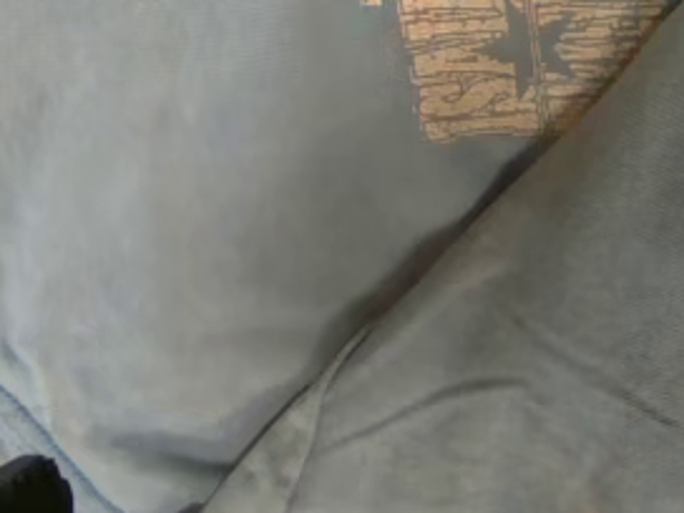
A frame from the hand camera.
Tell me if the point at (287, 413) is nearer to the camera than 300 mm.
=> Yes.
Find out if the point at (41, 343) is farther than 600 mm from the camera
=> No.
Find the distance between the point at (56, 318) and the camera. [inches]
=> 8.9 in.
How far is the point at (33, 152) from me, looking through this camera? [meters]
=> 0.206 m.
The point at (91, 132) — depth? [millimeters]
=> 197 mm.
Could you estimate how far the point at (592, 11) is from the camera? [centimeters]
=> 14.3 cm.
